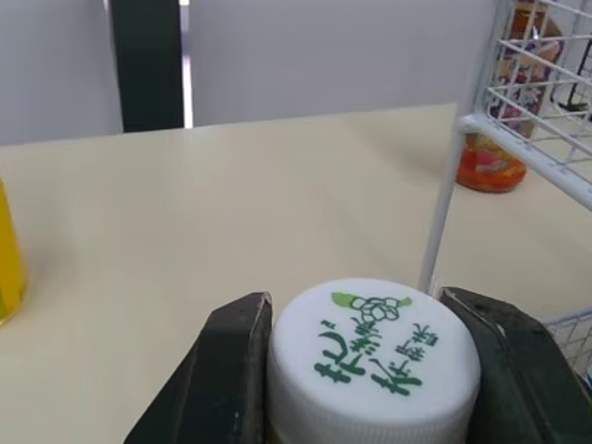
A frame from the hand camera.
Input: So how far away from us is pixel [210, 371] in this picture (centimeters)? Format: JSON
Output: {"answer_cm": 7.1}
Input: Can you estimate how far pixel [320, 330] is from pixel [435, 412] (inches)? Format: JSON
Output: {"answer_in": 0.8}
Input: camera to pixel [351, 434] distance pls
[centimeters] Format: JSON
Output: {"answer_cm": 7.1}
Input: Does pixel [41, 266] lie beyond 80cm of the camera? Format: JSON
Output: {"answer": false}
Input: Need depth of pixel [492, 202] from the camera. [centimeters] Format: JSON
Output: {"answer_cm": 44.8}
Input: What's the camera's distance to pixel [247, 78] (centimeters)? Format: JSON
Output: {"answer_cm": 71.1}
